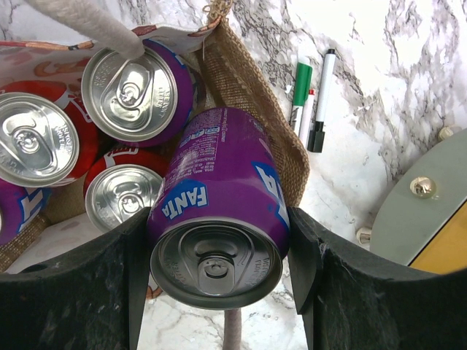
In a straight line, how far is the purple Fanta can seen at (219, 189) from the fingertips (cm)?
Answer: It's 3.9 centimeters.
